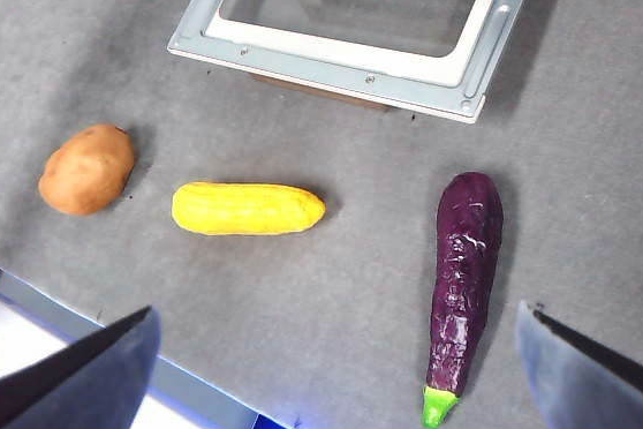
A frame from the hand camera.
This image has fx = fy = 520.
Quick one: is the eggplant under 20 mm wide? Reply YES or NO.
NO
How far away does the eggplant sit from the point where this was shot?
336 mm.
What's the physical length of the eggplant?
It measures roughly 150 mm.
